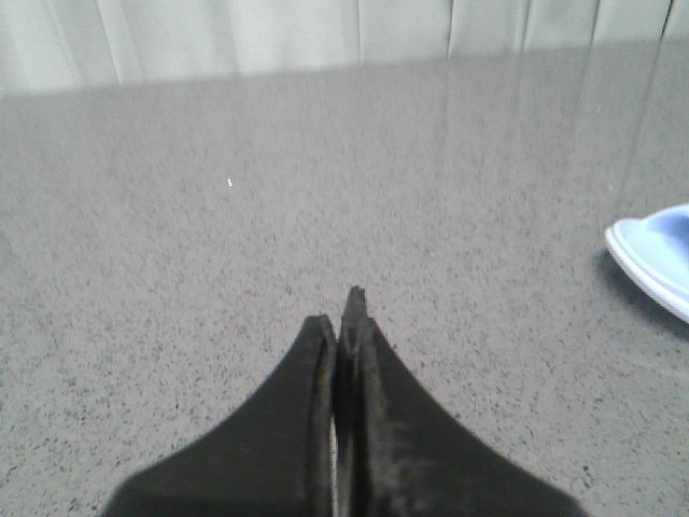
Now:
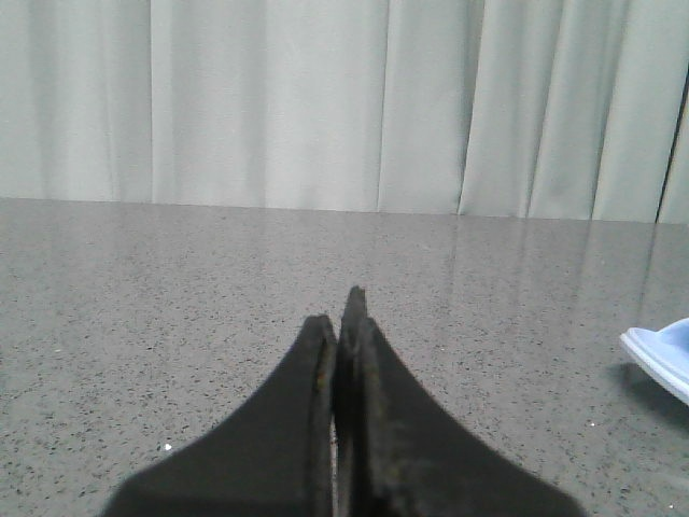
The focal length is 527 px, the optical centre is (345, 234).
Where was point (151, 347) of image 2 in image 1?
[152, 288]
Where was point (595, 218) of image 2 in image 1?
[596, 41]
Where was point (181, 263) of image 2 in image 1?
[163, 171]
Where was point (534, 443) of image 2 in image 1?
[517, 356]
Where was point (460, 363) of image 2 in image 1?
[449, 269]
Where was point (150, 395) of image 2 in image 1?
[160, 347]
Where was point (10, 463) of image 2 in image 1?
[47, 440]
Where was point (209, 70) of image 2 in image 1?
out of view
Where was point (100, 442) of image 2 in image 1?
[123, 406]
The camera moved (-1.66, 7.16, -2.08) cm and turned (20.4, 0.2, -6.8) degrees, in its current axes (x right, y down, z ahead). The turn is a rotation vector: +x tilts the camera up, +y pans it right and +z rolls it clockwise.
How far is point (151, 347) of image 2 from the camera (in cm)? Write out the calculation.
Same point in image 1: (152, 288)
Lens distortion: small
With the camera's turn undone = (152, 288) rotated by (-20.4, -0.2, 6.8) degrees = (113, 466)
Parallax in y = 466 - 347 = 119 px
Pixels from centre = 466 - 234 = 232 px
Depth = (focal length × move down - pixels from centre × move ahead) / parallax = (527 × 7.16 - 232 × (-2.08)) / 119 = (3773.32 - (-482.56)) / 119 = 4255.88 / 119 = 35.8 cm
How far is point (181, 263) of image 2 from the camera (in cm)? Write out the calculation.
Same point in image 1: (163, 171)
Lens distortion: small
With the camera's turn undone = (163, 171) rotated by (-20.4, -0.2, 6.8) degrees = (156, 339)
Parallax in y = 339 - 263 = 76 px
Pixels from centre = 339 - 234 = 105 px
Depth = (focal length × move down - pixels from centre × move ahead) / parallax = (527 × 7.16 - 105 × (-2.08)) / 76 = (3773.32 - (-218.4)) / 76 = 3991.72 / 76 = 52.5 cm
